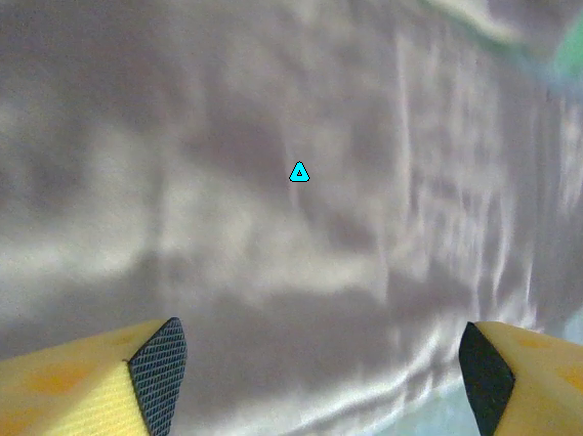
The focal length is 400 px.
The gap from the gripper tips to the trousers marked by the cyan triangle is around 10.3 centimeters.
